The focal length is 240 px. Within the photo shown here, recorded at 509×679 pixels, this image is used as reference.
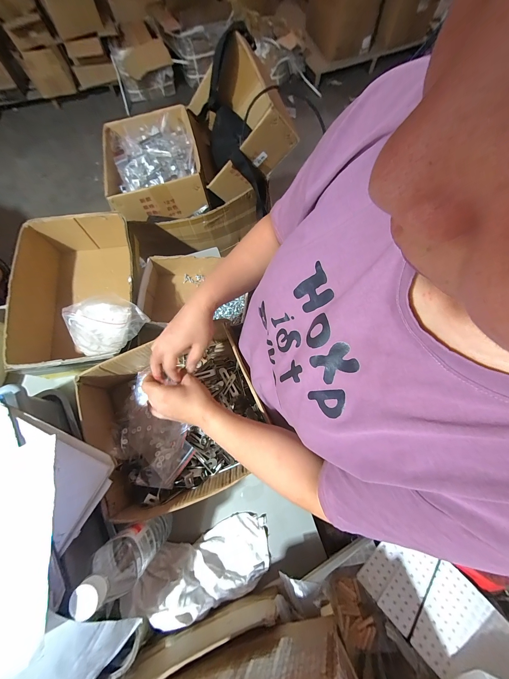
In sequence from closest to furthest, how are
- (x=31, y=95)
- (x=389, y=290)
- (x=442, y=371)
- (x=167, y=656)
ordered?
(x=442, y=371) < (x=389, y=290) < (x=167, y=656) < (x=31, y=95)

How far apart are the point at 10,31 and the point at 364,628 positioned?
9.549 feet

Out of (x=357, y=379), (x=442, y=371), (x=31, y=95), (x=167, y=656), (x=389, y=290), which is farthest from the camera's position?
(x=31, y=95)

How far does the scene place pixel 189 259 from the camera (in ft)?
1.925

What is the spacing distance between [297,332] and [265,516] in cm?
41.4

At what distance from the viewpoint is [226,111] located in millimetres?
714

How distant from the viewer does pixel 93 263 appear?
633mm

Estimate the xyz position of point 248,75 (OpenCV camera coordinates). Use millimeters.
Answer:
(-16, -759, 702)

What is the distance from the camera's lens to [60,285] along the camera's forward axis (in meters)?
0.645

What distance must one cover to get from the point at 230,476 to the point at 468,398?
0.372 meters

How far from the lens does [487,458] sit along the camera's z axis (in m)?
0.163

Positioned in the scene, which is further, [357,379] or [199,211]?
[199,211]

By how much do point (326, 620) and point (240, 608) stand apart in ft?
0.504

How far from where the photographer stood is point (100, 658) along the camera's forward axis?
31.8cm

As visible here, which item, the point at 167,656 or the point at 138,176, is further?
the point at 138,176

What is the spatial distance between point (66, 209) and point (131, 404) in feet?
6.137

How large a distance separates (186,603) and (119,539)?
192mm

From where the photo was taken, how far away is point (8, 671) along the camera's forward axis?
23.4cm

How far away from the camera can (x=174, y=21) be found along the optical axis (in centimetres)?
170.7

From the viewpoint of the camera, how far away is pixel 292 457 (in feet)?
1.139

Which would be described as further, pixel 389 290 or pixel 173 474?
pixel 173 474

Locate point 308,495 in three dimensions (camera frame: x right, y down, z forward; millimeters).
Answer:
(72, 208, 326)

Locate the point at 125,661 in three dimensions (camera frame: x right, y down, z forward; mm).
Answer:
(-203, 507, 385)
